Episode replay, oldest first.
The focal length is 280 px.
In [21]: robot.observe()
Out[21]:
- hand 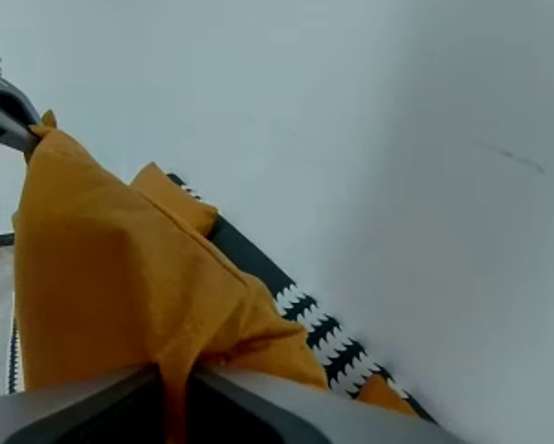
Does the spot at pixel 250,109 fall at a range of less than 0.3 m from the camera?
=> no
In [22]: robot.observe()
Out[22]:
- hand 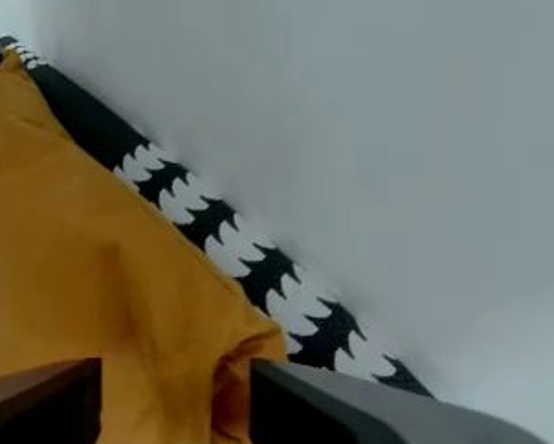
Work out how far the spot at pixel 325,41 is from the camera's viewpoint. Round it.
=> Around 0.14 m.
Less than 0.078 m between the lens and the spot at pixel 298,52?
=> no
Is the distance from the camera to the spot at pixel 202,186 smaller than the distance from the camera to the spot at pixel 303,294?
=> no
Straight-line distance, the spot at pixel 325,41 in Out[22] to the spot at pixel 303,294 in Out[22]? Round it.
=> Close to 0.16 m.
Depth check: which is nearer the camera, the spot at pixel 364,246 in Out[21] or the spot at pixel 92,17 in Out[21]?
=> That would be the spot at pixel 364,246 in Out[21].
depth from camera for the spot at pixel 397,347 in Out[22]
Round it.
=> Close to 0.19 m.
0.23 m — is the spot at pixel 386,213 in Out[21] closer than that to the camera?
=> no
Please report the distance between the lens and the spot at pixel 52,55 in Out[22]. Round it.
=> 0.32 m or so.
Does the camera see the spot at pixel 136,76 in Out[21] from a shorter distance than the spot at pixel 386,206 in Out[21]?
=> no
